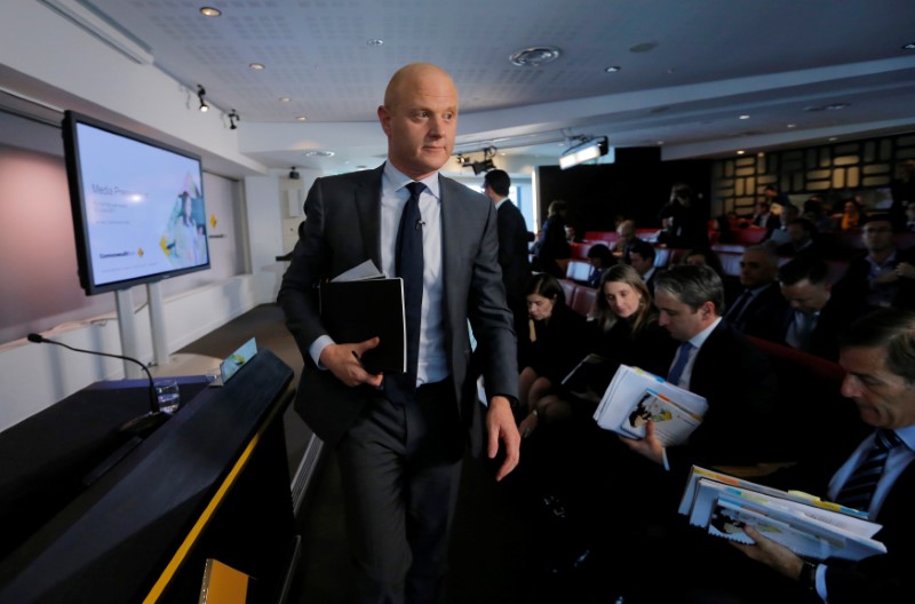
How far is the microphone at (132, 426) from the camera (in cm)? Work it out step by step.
Opposite edges: (34, 332), (142, 436)
Real span parallel to the image plane: about 35.5 cm
Span in the image = sqrt((142 - 34)^2 + (436 - 332)^2) = 150 px
Focal length: about 480 px
Distance from the camera = focal length * real span / span in the image = 480 * 35.5 / 150 = 113.6 cm
